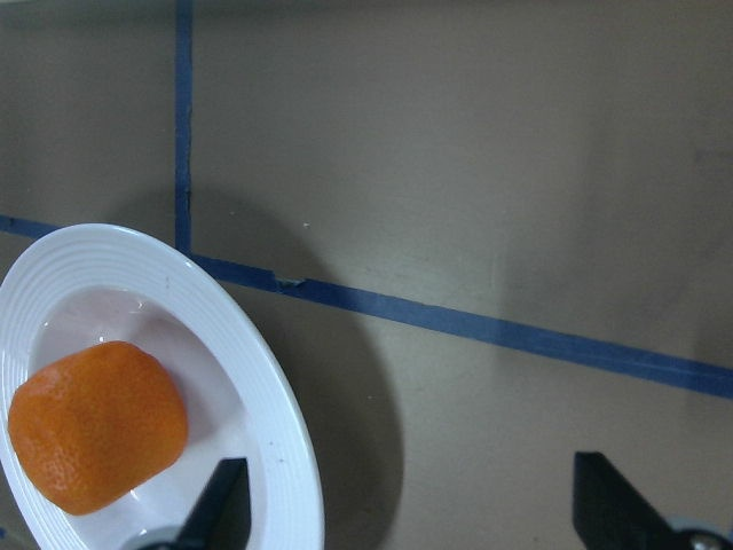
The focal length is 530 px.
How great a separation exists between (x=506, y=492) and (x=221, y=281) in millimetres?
153

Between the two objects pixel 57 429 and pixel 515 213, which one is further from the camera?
pixel 57 429

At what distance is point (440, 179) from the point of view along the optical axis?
0.195 m

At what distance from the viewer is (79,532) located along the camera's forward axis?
298mm

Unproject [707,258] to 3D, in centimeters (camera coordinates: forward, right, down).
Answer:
(16.2, 10.3, -0.5)

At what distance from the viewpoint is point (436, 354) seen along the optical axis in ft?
0.681

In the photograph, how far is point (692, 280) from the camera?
16.4 centimetres

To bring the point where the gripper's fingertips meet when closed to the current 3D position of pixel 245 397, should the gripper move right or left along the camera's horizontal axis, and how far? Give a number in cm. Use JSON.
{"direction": "left", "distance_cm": 6.1}

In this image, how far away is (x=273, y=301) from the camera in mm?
239

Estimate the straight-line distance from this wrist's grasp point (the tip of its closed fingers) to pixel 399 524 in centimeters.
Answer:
8.5

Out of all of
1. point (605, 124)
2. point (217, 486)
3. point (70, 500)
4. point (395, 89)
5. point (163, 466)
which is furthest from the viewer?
point (163, 466)

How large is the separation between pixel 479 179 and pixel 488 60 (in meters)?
0.040

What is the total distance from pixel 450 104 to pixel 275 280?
105mm

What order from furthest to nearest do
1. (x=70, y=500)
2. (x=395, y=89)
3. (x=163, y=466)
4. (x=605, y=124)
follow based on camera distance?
(x=163, y=466) > (x=70, y=500) > (x=395, y=89) > (x=605, y=124)

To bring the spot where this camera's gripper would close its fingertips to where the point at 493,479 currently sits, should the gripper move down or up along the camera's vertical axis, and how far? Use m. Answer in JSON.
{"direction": "down", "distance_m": 0.021}

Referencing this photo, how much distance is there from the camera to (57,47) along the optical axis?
0.275 m

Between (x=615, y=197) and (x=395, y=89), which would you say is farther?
(x=395, y=89)

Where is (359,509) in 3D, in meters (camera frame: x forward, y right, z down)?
(0.237, -0.004, 0.104)

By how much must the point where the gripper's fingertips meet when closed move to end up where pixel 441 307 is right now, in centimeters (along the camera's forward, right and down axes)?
(4.3, 1.6, -4.5)

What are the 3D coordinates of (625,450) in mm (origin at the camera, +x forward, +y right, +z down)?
(182, 88, 60)

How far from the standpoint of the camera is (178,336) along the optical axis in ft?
0.848

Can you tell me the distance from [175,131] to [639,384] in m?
0.219

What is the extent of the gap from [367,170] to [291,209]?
0.039m

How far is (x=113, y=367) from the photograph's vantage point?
238 millimetres

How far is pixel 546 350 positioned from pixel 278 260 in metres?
0.117

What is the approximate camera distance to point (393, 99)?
0.198m
